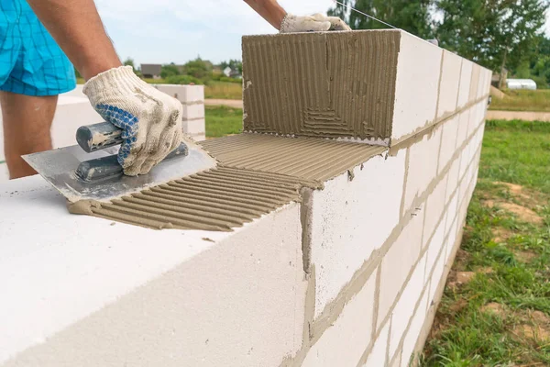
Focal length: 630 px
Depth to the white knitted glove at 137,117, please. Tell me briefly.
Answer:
The distance between the lens and the white knitted glove at 137,117 is 94.5 centimeters.
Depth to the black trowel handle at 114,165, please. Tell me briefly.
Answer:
The distance between the lens and the black trowel handle at 114,165 is 96.7 centimeters.
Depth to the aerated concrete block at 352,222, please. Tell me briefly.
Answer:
The distance between the lens and the aerated concrete block at 352,222 is 117.2 centimeters.
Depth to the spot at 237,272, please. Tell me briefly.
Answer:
The distance between the lens and the spot at 237,272 is 80.5 centimeters.
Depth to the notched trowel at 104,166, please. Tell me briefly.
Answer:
The distance between the lens and the notched trowel at 104,166 is 95.1 centimeters.
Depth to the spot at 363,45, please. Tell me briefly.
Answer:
The distance between the lens and the spot at 363,45 is 134.0 centimeters.
